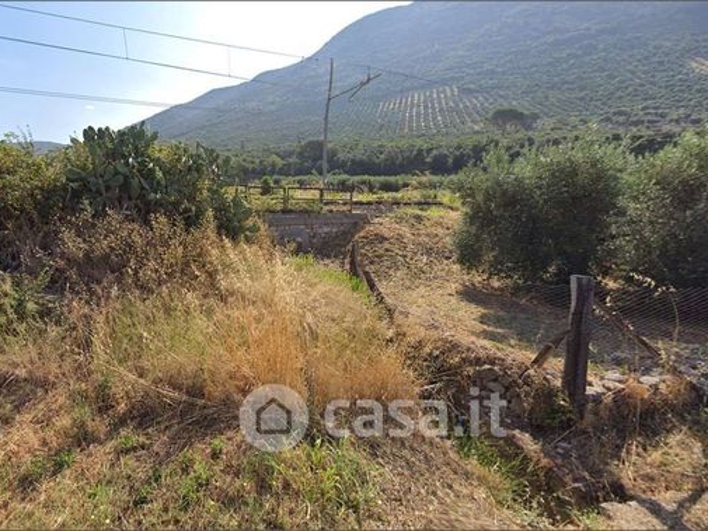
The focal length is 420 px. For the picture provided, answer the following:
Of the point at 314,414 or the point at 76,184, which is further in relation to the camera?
the point at 76,184

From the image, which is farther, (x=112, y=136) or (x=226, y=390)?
(x=112, y=136)

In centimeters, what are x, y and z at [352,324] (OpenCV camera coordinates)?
(-1, 57, 406)

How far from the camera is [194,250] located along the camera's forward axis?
199 inches

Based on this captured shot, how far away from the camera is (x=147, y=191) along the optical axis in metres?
5.90

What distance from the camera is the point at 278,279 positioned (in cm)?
414

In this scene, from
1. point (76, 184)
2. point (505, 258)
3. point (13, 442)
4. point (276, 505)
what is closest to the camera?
point (276, 505)

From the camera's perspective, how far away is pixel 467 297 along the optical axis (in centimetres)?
828

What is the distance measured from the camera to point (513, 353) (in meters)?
4.50

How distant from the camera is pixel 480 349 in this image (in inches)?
170

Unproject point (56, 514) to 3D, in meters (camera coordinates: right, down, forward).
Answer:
(-1.61, 1.36, 2.37)

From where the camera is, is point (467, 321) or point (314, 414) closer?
point (314, 414)

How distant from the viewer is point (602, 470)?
303 cm

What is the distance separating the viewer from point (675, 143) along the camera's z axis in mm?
6658

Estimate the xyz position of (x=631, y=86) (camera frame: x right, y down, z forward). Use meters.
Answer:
(37.28, -24.05, 54.63)

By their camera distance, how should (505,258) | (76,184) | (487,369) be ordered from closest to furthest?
(487,369) → (76,184) → (505,258)

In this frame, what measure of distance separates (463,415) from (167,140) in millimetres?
6387

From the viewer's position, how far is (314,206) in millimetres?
14668

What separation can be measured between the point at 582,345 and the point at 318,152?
4827cm

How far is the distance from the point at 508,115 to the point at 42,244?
57.5 m

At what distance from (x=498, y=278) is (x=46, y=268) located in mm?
7714

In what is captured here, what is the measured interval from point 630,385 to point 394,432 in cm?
225

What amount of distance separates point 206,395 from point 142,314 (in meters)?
1.23
